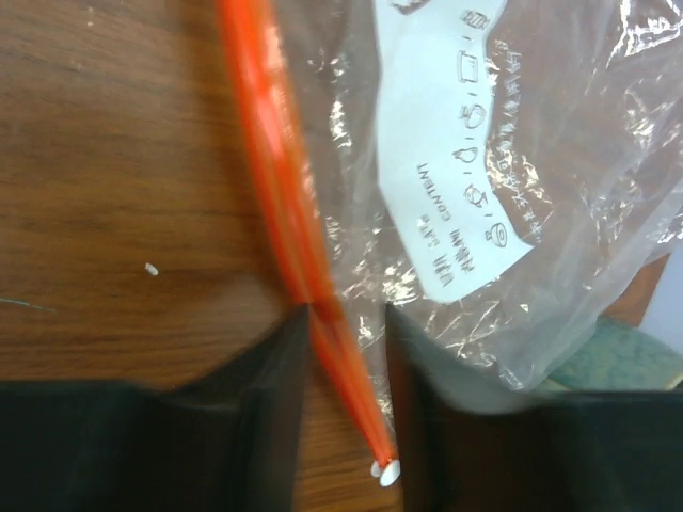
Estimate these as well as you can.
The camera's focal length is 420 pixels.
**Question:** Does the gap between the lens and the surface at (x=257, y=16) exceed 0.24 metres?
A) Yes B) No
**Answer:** B

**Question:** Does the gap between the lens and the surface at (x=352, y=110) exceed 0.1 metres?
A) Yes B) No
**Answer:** A

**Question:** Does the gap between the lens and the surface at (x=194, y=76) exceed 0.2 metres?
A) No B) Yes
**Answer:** A

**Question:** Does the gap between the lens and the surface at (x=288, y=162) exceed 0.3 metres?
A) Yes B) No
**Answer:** B

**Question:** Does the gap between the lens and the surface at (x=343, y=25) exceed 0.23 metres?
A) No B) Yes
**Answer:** A

